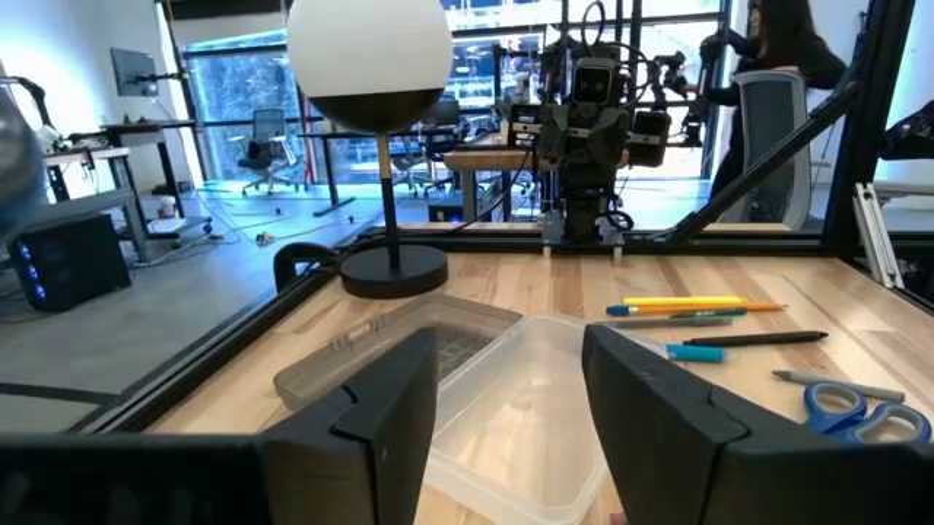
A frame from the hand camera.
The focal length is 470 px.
Input: Give the horizontal offset in the image from the fingertips to the grey pen at x=799, y=378. Roughly is fine.
Output: 27 cm right, more or less.
Input: Give the along-axis distance from the fingertip plane to the grey pen at x=799, y=378. Roughly is fine.
Output: I'd say 25 cm.
Input: in gripper frame, up/down to the grey pen at x=799, y=378? Roughly is fine.
Output: Offset is 17 cm down.
